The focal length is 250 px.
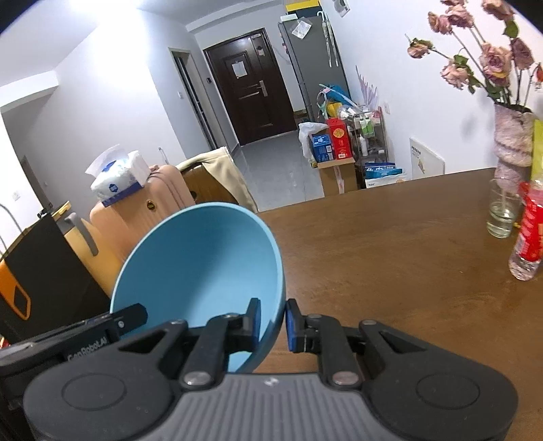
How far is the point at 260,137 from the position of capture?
479.3 centimetres

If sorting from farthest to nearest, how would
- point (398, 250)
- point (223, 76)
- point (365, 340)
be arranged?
point (223, 76), point (398, 250), point (365, 340)

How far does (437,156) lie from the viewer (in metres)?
1.05

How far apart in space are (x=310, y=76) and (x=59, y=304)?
316.4 centimetres

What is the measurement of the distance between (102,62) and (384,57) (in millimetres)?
3004

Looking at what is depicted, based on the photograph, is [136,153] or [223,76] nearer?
[136,153]

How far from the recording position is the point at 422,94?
0.97 m

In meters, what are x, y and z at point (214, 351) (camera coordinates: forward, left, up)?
(0.070, 0.018, -0.032)

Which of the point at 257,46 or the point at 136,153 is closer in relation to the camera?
the point at 136,153

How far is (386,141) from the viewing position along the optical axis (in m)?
1.88

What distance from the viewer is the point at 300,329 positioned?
0.10 m

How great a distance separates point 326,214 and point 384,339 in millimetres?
590

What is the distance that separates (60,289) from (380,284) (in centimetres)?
67.3

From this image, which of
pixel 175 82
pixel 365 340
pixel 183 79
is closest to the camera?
pixel 365 340

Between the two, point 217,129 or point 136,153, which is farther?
point 217,129

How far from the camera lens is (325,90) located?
7.783ft

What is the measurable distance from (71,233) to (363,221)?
2.410 feet

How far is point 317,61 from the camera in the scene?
2390 mm

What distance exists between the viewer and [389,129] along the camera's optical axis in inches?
66.98

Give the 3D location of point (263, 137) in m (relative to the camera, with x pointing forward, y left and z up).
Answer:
(4.792, 0.182, 2.163)

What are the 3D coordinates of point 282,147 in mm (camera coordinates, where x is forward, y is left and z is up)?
(3996, -173, 1617)

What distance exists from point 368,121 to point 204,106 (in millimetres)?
3112

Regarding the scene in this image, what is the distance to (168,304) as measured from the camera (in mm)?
198
